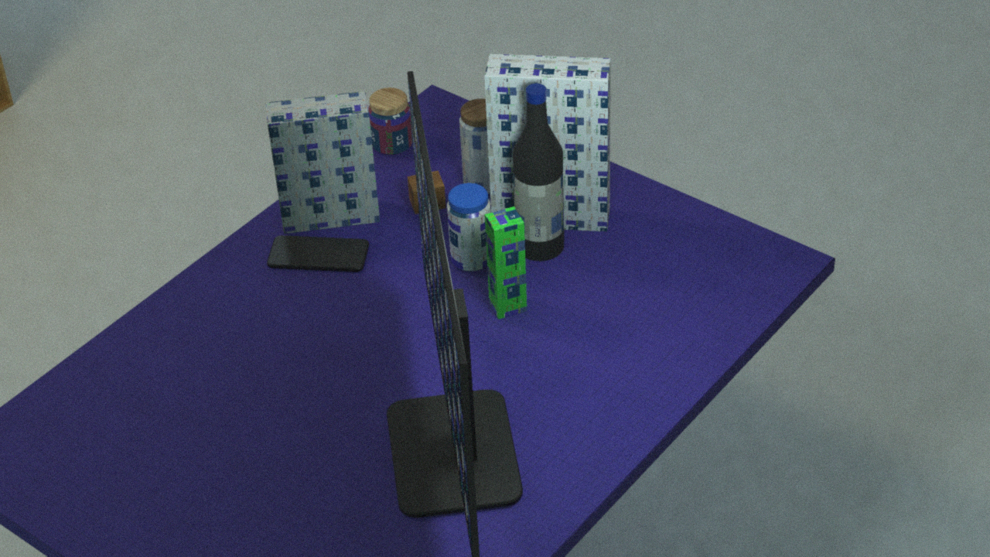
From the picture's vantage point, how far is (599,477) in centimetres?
242.3

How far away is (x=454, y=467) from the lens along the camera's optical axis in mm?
2433

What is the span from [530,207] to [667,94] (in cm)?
154.2

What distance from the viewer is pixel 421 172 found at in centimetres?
231.7

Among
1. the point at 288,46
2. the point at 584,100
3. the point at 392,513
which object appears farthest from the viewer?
the point at 288,46

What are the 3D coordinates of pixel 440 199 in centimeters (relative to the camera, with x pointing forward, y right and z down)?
(285.9, -8.8, -12.8)

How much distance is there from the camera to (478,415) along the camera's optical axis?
2506 millimetres

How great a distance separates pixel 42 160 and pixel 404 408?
6.052 ft

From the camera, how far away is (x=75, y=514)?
2.408 m

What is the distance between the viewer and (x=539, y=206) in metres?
2.693

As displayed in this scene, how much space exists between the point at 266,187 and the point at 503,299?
143.0 centimetres

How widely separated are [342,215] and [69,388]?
51.9 centimetres

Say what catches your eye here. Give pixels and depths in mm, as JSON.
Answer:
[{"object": "bottle", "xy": [539, 180], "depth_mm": 2661}, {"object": "box", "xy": [506, 262], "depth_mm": 2602}]

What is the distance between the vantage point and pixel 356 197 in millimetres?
2813

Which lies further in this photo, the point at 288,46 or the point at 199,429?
the point at 288,46

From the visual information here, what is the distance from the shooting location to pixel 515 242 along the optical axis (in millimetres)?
2584

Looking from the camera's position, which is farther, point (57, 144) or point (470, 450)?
point (57, 144)

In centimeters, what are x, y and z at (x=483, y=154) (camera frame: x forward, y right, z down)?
(283.5, -1.9, -19.9)
